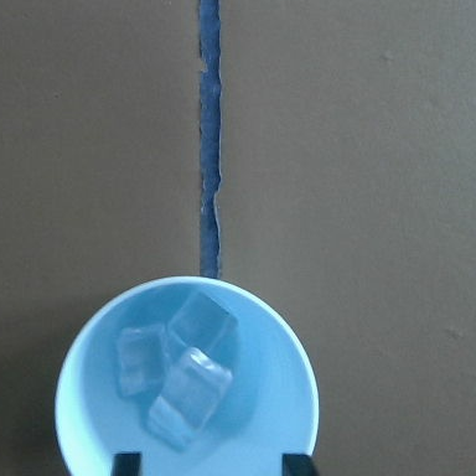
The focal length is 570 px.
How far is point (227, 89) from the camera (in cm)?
25.7
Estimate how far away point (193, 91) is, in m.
0.257
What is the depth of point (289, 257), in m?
0.254
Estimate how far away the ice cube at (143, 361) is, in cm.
23.5
